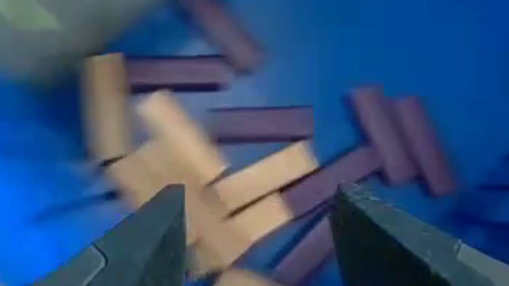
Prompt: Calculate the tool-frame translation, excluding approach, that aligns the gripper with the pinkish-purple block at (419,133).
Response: You'd move 13.5 cm to the right and 6.9 cm down.

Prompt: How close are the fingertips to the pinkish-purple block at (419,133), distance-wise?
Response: Around 27.1 cm to the pinkish-purple block at (419,133).

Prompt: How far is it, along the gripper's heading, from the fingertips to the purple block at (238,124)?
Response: Roughly 22.9 cm.

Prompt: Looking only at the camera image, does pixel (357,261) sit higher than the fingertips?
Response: No.

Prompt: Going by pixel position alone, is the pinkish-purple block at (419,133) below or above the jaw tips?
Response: The pinkish-purple block at (419,133) appears above the jaw tips in the image.

